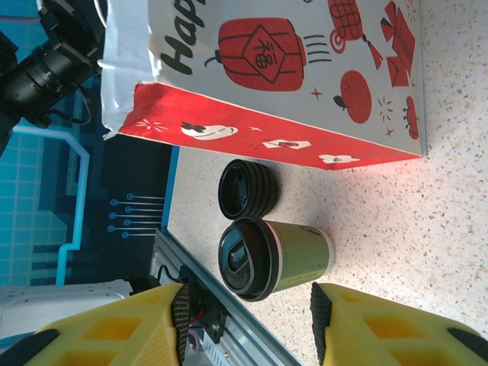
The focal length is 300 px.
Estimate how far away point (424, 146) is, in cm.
27.3
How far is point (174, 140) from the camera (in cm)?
23.2
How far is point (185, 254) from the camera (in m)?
0.70
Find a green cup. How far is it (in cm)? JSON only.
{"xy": [267, 257], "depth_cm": 28.7}
